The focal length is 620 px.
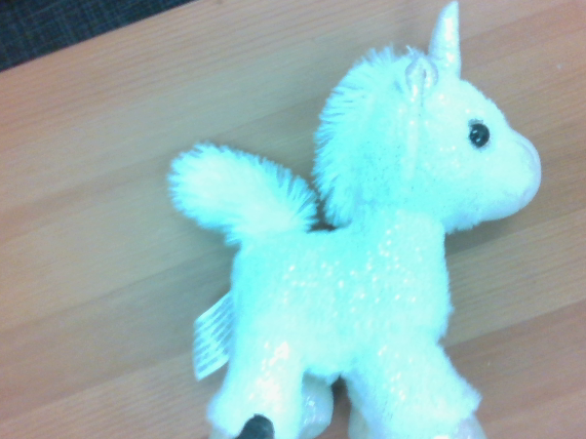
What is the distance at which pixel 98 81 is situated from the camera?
33.4cm

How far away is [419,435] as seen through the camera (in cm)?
24.6

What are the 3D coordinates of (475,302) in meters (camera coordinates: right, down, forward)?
(0.096, 0.043, 0.328)

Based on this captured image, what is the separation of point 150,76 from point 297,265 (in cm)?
13.9

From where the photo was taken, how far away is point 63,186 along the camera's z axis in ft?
1.10

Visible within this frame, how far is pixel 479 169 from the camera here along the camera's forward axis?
280mm

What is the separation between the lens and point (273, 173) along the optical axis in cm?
30.8

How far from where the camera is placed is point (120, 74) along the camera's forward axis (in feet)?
1.09

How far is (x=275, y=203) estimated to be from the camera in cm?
30.0

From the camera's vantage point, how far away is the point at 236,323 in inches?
10.60

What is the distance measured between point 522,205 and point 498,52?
0.288 ft

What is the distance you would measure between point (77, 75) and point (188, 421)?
19.3 centimetres

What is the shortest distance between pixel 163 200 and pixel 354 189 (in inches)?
4.26

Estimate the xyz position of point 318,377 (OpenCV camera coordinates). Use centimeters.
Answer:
(1.2, 7.4, 29.4)

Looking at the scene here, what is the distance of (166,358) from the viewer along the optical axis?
1.090ft

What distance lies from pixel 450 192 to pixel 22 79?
231mm

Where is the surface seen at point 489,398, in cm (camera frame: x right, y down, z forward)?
(10.2, 9.3, 32.8)

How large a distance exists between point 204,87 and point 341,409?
0.18m
